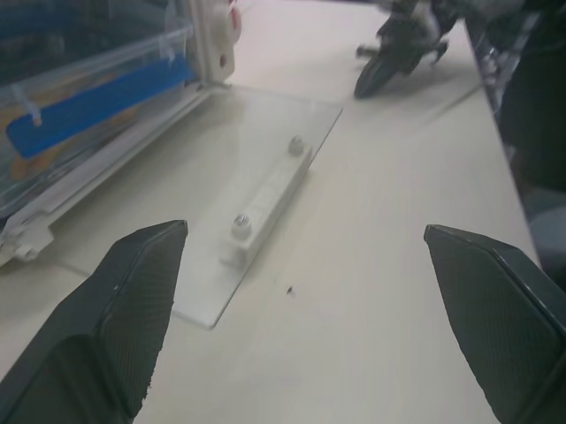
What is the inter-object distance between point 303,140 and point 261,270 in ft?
0.517

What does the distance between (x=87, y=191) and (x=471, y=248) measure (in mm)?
234

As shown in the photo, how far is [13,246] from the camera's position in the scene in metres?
0.205

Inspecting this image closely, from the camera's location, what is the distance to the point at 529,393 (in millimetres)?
62

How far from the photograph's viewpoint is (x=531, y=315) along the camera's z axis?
0.061 meters

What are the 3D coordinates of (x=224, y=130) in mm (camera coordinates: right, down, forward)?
(-59, -83, 349)

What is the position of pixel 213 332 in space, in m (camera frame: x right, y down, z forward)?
(-0.040, 0.068, 0.198)

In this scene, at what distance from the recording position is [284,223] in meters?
0.258

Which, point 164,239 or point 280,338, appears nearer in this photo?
point 164,239

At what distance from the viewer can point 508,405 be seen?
0.218 ft

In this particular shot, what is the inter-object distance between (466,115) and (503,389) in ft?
1.234

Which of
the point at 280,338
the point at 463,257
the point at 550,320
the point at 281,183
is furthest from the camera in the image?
the point at 281,183

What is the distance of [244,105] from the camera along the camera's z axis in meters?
0.385

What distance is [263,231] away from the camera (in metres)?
0.243

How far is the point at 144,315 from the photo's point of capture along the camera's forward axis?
0.232ft

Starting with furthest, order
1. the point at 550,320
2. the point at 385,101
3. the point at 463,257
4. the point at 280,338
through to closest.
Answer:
the point at 385,101 > the point at 280,338 > the point at 463,257 > the point at 550,320

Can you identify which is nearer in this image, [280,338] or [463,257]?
[463,257]

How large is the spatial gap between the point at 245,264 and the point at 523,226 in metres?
0.215

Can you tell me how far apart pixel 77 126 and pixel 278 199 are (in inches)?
5.84

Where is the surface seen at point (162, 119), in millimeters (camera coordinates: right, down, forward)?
(-105, -82, 302)

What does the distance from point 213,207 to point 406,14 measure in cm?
29.6

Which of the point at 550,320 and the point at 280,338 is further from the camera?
the point at 280,338

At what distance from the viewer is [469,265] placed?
79 mm
